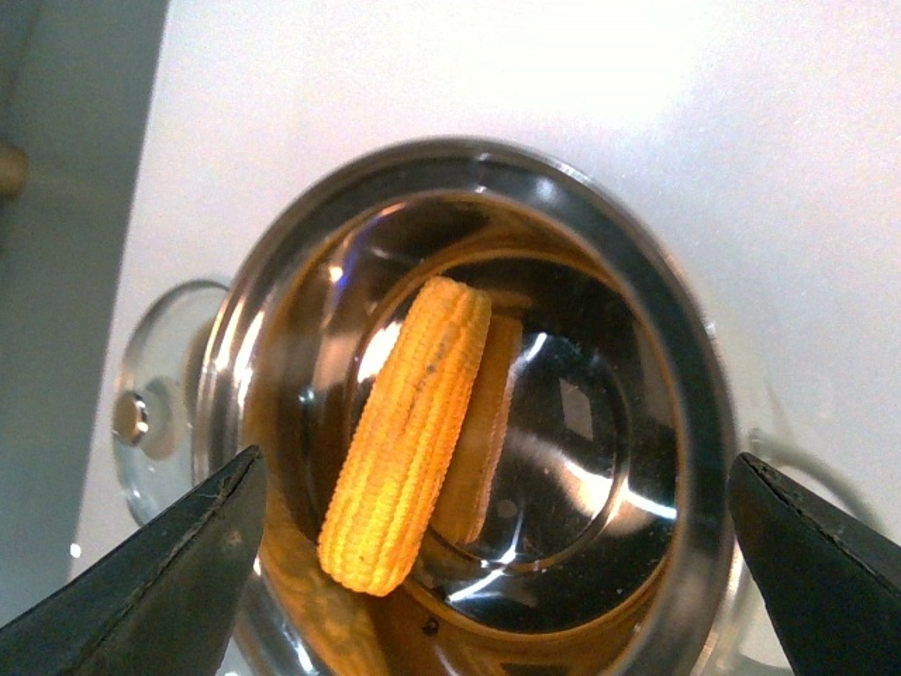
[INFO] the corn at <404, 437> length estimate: 157 mm
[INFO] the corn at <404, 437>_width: 47 mm
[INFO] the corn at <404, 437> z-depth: 267 mm
